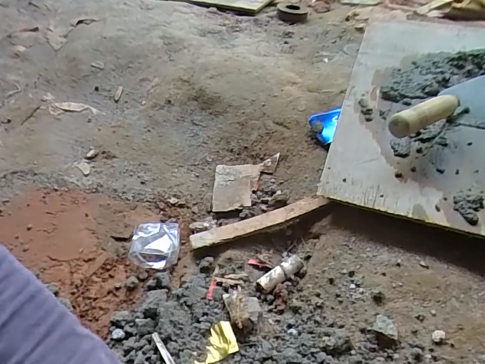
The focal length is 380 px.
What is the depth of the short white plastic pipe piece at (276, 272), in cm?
48.2
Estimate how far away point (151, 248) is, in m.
0.52
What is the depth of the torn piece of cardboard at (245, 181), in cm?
58.6
